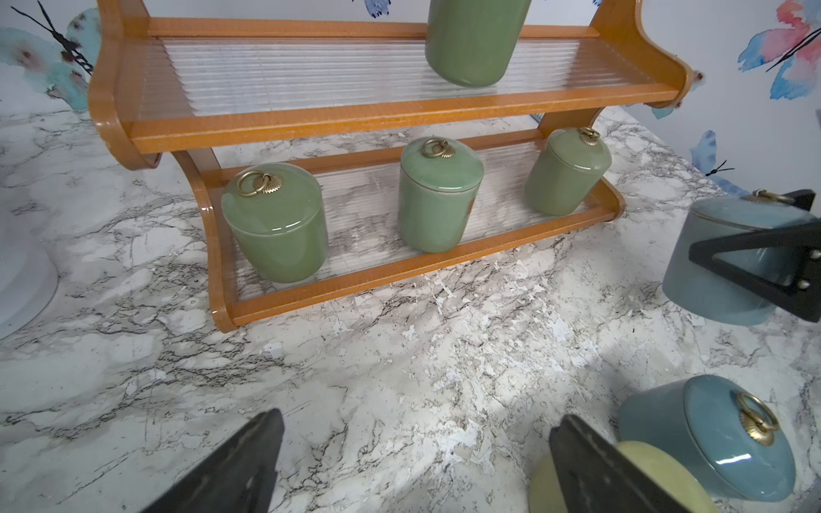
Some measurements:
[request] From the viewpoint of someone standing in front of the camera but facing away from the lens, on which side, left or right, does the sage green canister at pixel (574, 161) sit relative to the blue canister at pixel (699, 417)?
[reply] left
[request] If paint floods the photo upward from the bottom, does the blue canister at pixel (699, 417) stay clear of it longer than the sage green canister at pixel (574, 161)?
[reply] no
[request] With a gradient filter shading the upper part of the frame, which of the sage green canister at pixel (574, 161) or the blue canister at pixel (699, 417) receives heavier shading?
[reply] the sage green canister
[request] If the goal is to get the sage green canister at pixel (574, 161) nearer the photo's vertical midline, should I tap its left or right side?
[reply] right
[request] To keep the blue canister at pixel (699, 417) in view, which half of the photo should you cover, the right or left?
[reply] left
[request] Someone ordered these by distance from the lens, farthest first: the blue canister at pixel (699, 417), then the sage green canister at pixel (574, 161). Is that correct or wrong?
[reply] wrong
